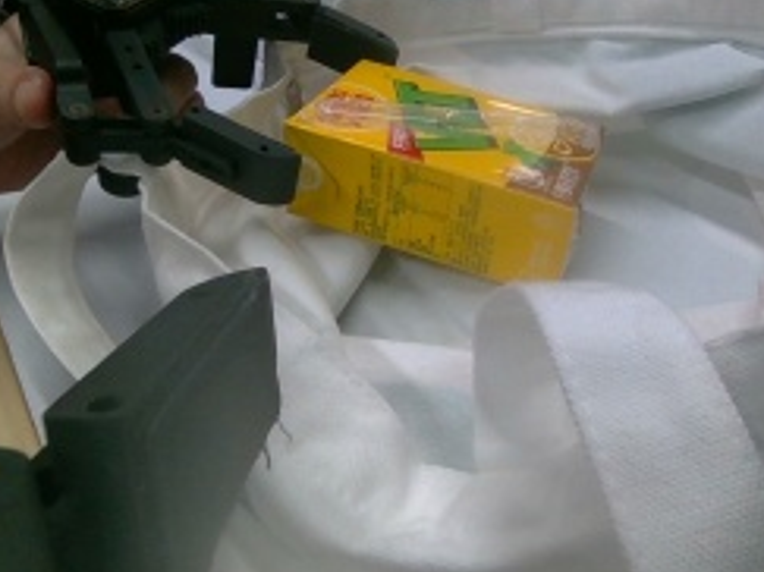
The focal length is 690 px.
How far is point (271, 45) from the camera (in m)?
0.306
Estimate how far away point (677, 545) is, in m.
0.091
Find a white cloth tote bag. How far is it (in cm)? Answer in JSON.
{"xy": [554, 469], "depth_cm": 13.4}
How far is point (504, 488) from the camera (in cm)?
14.0
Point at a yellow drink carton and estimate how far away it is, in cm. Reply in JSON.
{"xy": [444, 174], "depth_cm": 22.7}
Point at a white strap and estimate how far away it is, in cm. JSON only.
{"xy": [693, 504], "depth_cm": 9.2}
